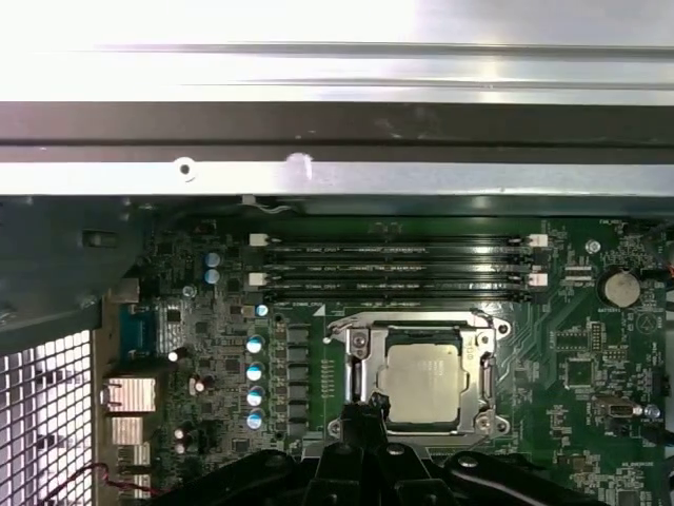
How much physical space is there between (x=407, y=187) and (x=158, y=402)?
188 mm

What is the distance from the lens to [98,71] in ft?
0.801

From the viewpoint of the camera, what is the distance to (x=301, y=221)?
0.235 m

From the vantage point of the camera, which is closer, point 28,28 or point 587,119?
point 587,119

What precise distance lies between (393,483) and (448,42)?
0.800 feet

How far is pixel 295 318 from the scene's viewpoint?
0.772 feet

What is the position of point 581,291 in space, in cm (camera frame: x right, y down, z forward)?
(14.2, 1.9, 23.9)

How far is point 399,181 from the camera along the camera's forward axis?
0.279ft

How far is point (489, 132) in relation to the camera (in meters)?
0.084

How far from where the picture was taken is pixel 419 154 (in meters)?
0.085

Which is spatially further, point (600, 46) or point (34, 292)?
point (600, 46)

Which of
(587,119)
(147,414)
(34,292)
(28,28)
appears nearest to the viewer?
(587,119)

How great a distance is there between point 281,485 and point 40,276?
0.318 ft

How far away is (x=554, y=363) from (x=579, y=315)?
0.031m

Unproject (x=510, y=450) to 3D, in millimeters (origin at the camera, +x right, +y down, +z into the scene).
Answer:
(101, 111, 238)

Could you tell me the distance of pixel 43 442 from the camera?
0.806 ft

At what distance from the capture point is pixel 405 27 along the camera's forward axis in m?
0.247

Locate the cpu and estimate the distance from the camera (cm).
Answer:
(423, 382), 22.9 cm
